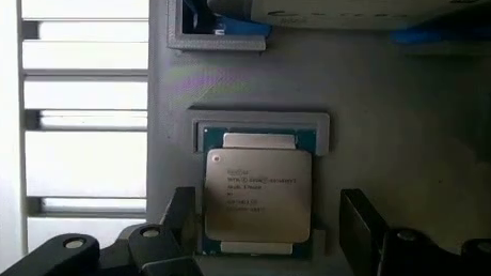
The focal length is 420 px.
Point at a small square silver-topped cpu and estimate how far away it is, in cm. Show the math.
Position in the image: (258, 188)
Edge pixels: (204, 196), (311, 196)
Size in the image = 311 − 204 = 107 px
Actual size ≈ 4.2 cm
Distance from the camera = focal length × actual size / size in the image = 420 × 4.2 / 107 = 16.5 cm
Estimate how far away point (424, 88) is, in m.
0.17
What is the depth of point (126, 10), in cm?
18.4
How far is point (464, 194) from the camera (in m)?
0.18
